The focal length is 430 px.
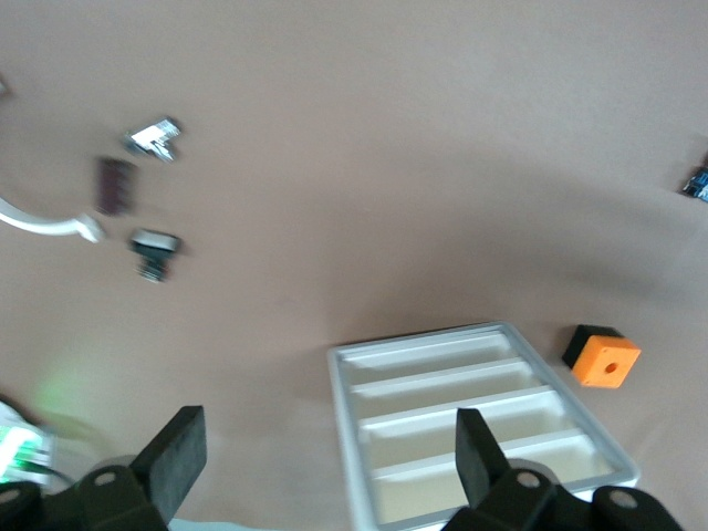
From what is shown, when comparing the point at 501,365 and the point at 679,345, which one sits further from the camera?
the point at 679,345

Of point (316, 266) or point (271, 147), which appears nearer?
point (271, 147)

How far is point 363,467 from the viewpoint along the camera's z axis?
465 mm

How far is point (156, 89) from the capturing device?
462 millimetres

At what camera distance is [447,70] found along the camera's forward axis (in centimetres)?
49.7

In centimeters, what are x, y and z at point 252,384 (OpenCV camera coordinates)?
(-16.3, 17.8, 66.6)

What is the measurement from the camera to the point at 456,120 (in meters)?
0.525

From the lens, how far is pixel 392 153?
532 millimetres

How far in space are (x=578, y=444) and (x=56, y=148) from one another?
0.678 metres

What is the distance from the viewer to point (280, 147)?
1.671 feet

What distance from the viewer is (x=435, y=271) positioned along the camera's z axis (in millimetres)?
622

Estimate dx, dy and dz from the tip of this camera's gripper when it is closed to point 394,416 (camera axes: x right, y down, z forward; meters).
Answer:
(0.055, 0.114, 0.353)

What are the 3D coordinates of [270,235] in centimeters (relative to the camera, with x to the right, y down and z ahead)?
(-11.3, -4.6, 55.8)

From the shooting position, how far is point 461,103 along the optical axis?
0.517 meters

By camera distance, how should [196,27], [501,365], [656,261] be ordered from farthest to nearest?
[656,261]
[501,365]
[196,27]

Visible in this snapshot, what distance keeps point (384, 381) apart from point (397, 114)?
345 millimetres

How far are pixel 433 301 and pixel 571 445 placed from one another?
25.7 cm

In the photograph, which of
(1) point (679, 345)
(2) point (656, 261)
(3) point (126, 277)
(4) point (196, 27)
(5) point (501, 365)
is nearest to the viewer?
(4) point (196, 27)

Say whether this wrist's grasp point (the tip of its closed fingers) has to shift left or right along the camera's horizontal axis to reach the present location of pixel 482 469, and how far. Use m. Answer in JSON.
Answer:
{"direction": "right", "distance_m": 0.045}

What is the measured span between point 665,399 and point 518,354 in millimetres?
443

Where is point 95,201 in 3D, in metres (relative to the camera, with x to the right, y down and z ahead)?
(-0.312, -0.081, 0.507)

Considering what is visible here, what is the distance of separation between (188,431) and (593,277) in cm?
68.3

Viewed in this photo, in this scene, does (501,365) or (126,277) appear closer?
(126,277)

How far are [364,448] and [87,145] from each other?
18.28 inches

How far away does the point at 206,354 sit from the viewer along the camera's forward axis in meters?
0.629

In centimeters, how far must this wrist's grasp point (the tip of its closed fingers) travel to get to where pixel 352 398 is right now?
40.8

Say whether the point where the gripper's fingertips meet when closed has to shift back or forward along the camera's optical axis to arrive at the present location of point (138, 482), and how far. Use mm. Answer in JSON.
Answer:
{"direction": "back", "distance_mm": 53}
